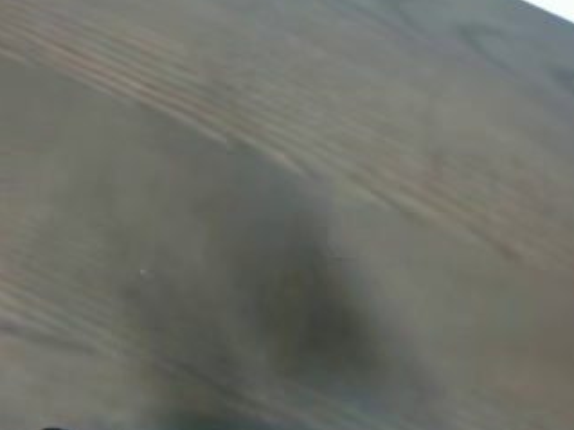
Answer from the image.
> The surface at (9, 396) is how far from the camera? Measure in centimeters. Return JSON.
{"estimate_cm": 33.2}
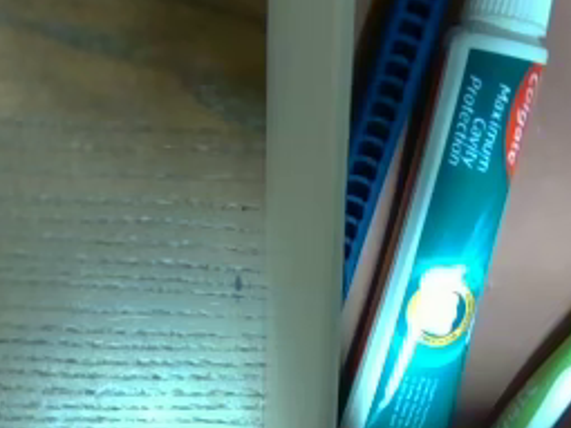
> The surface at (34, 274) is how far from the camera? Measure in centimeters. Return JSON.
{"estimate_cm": 16.2}
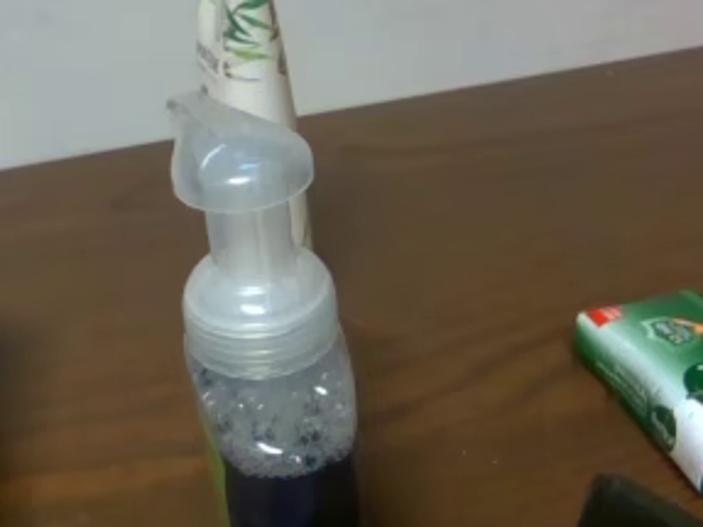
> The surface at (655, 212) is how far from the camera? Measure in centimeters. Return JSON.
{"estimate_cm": 49.1}
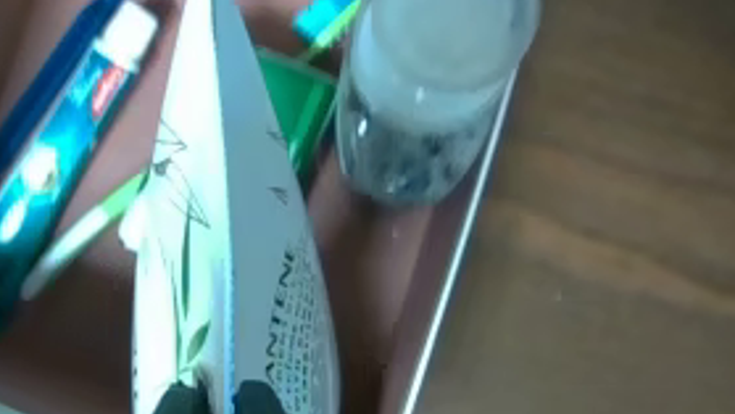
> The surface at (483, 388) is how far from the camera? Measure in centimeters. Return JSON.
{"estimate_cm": 34.9}
